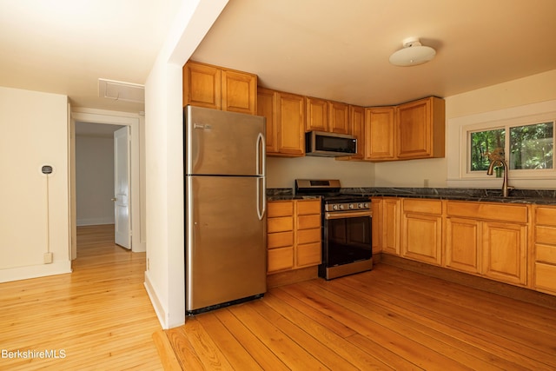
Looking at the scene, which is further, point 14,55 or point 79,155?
point 79,155

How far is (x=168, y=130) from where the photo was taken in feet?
7.20

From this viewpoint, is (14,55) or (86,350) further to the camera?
(14,55)

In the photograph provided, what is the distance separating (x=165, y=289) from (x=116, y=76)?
7.13ft

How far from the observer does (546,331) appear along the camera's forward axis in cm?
208

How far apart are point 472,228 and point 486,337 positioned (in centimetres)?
122

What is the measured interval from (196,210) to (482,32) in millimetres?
2557

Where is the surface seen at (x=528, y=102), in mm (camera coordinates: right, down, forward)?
(2679, -882, 3035)

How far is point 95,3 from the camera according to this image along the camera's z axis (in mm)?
1717

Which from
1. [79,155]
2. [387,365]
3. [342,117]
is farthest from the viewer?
[79,155]

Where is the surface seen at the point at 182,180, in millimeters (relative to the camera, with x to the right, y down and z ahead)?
(-757, -41, 2240)

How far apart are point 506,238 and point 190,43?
10.4 ft

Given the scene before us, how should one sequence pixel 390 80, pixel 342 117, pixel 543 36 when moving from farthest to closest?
pixel 342 117 > pixel 390 80 > pixel 543 36

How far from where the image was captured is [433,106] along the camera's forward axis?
3.62 metres

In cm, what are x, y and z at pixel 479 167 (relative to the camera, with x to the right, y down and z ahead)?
(249, -23, 350)

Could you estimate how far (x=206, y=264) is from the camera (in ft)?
7.64

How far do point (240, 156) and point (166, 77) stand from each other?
33.0 inches

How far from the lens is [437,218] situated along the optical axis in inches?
127

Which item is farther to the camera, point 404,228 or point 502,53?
point 404,228

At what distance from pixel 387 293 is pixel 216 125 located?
90.2 inches

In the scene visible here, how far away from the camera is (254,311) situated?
2434 millimetres

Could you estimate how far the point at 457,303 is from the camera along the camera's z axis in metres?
2.59

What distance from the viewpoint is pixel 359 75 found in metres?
2.93
